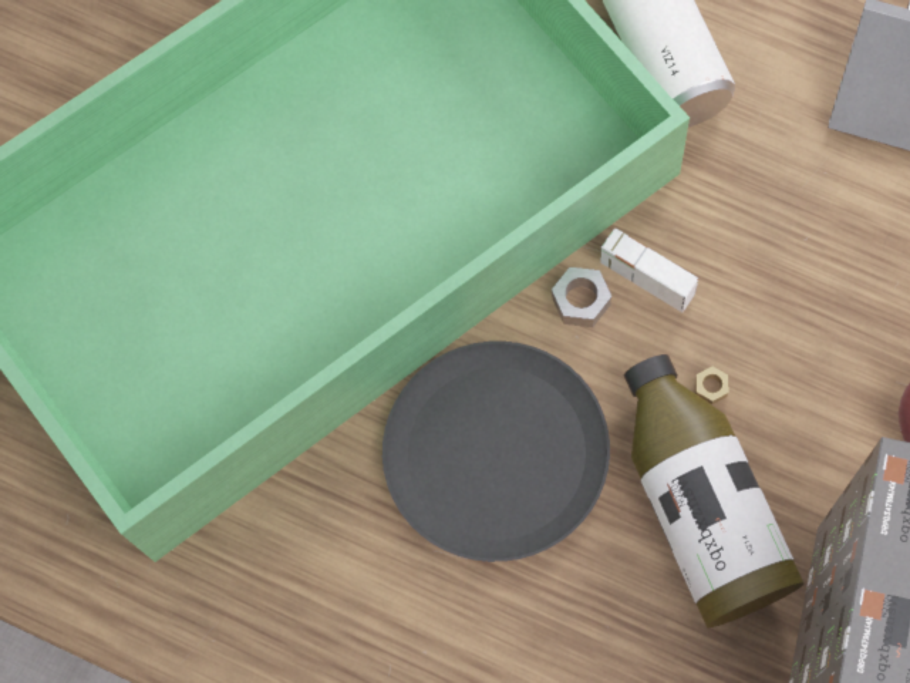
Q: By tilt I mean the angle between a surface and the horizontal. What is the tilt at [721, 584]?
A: Around 34°
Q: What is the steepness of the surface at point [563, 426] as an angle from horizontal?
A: Around 0°
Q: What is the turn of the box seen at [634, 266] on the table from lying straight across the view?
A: Around 34°
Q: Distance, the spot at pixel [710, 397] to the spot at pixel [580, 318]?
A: Around 9.3 cm
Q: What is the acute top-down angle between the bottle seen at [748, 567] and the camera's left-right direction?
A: Around 68°
